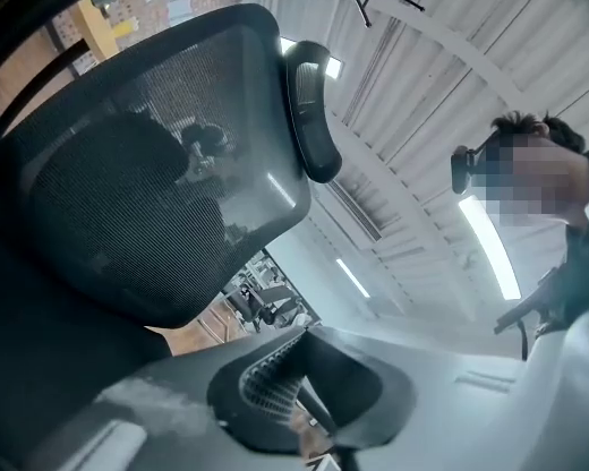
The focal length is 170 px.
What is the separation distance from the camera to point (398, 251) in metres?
2.594

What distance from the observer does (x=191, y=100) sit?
0.174 metres

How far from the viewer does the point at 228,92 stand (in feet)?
0.673

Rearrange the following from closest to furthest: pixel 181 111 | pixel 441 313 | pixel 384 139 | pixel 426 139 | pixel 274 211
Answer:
pixel 181 111, pixel 274 211, pixel 426 139, pixel 384 139, pixel 441 313

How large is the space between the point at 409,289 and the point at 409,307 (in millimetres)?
425

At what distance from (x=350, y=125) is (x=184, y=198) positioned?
2.461m

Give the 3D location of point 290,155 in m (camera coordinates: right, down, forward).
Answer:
(-0.010, -0.180, 0.364)

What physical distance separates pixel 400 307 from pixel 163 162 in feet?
12.438

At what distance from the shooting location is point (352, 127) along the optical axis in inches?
78.79

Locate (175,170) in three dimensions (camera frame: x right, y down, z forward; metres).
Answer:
(-0.162, -0.088, 0.198)

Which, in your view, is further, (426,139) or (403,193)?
(403,193)

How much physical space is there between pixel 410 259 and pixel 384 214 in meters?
0.874

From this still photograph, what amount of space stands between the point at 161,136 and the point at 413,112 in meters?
2.077

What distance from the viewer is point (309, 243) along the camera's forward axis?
4.190m

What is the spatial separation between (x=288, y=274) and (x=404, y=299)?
2.591m

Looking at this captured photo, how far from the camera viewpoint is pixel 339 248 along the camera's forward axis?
377.9 cm

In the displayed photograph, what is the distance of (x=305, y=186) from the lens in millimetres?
439

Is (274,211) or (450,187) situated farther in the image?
(450,187)

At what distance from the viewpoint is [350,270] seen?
3.449 meters

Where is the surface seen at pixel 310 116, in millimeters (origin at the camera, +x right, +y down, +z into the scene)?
(36, -277, 348)

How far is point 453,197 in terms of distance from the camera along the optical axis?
1425mm

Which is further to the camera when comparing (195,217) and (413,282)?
(413,282)

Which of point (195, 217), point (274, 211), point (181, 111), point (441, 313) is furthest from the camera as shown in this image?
point (441, 313)
